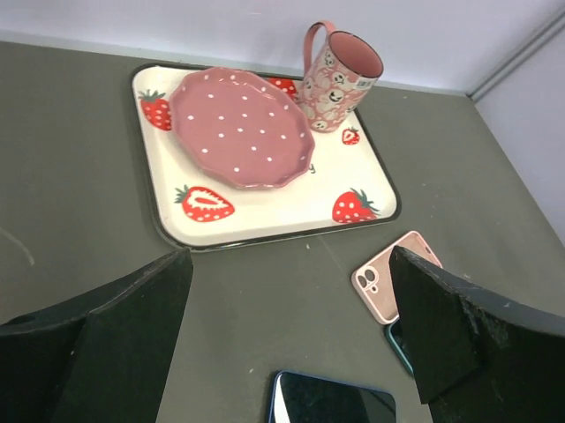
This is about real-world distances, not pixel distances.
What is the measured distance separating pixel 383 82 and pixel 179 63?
41.4 centimetres

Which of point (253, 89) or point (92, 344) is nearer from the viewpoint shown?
point (92, 344)

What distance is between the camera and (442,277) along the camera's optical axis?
0.106 m

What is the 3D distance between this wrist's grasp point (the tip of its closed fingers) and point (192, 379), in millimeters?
229

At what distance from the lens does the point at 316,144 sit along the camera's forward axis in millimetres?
520

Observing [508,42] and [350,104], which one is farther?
[508,42]

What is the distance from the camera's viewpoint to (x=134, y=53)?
0.467 meters

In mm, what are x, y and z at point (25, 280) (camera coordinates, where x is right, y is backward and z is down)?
(-227, -295, 59)

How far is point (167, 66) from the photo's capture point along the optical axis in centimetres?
46.4

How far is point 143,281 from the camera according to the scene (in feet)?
0.338

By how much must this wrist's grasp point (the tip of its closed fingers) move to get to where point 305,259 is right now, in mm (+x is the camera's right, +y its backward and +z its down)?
(22, -274, 39)

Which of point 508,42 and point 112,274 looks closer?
point 112,274

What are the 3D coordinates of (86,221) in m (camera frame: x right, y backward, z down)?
(-0.199, -0.338, 0.009)

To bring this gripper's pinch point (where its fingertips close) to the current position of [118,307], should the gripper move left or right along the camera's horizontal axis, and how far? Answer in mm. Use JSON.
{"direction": "left", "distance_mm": 44}

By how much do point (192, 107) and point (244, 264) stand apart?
21.2 cm

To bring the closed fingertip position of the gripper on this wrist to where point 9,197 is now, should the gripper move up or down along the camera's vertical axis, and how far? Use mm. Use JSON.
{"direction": "up", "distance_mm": 33}

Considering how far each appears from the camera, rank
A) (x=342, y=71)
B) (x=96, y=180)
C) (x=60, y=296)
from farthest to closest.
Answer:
(x=342, y=71), (x=96, y=180), (x=60, y=296)

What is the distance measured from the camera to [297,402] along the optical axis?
33.2cm

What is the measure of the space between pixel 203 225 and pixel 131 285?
286mm

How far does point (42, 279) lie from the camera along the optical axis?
0.986 feet

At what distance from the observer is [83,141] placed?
14.76 inches

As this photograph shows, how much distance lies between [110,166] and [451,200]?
1.753ft

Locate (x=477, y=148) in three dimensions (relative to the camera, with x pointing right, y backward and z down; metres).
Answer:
(0.404, -0.727, -0.135)

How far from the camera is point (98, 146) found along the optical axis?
1.245 feet

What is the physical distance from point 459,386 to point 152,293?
9.1cm

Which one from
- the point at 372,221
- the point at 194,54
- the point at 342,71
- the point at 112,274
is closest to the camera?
the point at 112,274

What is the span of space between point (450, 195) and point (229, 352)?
0.472 metres
